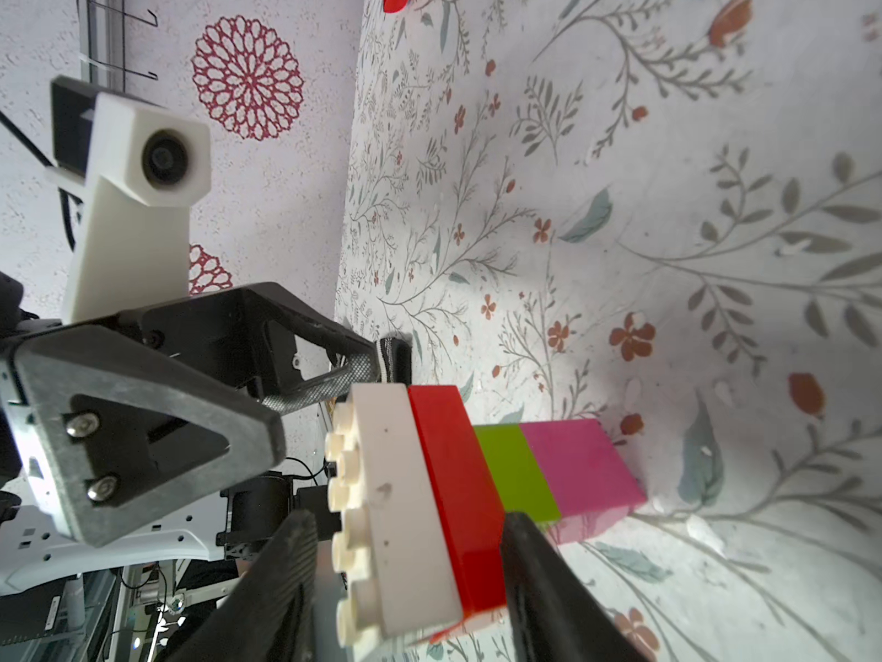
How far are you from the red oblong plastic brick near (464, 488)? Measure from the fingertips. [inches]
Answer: 0.8 in.
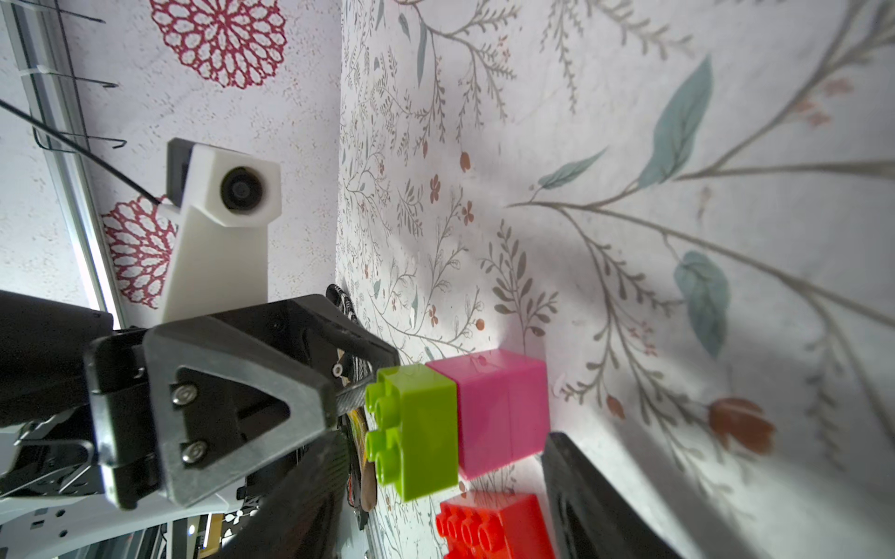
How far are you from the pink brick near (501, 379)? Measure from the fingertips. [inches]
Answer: 1.2 in.
